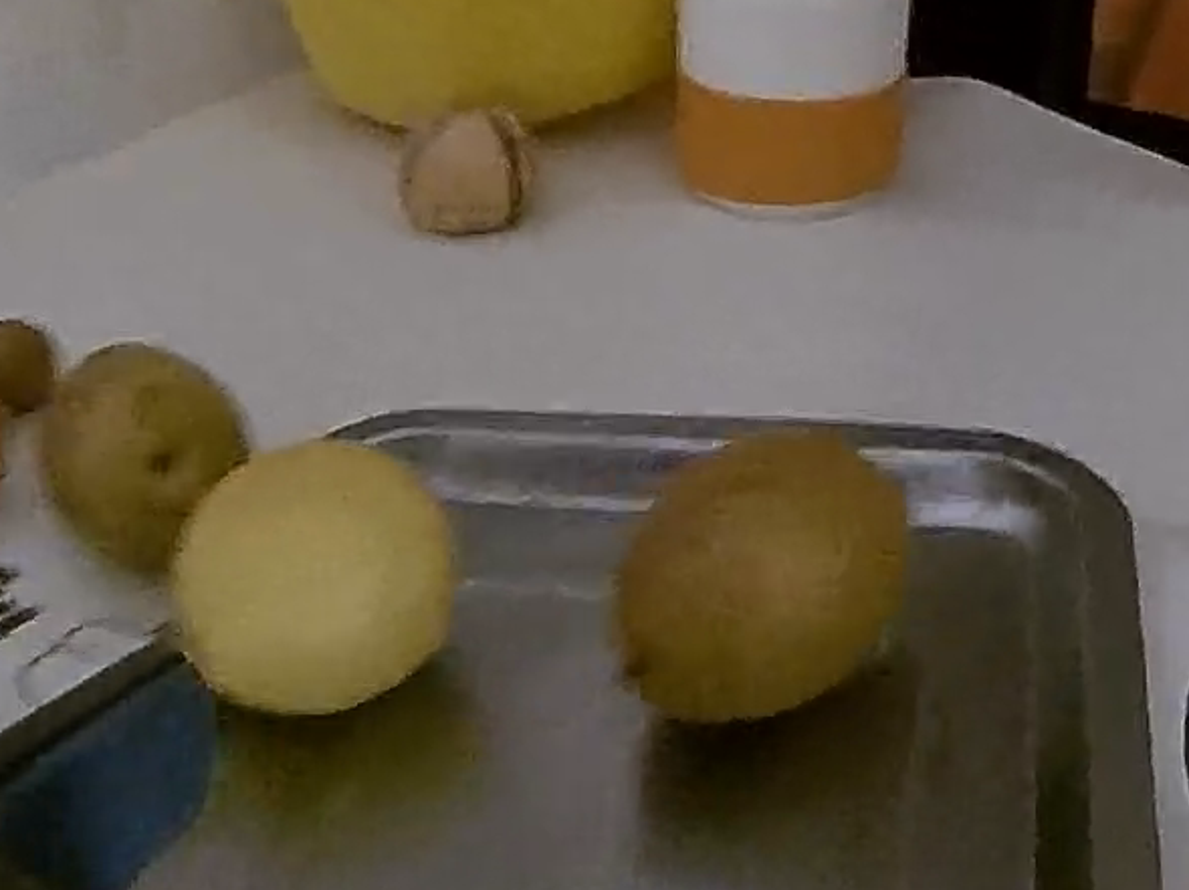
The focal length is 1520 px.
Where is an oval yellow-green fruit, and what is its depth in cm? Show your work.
Position in the image: (315, 570)
Edge pixels: (313, 442), (313, 715)
Size in pixels = 715 - 442 = 273 px
Physical size ≈ 5.5 cm
Distance from the camera = focal length × physical size / size in pixels = 1520 × 5.5 / 273 = 30.6 cm
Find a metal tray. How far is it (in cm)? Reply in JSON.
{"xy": [495, 862], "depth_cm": 26.5}
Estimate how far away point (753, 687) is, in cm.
27.2
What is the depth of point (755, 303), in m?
0.46
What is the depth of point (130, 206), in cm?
52.7
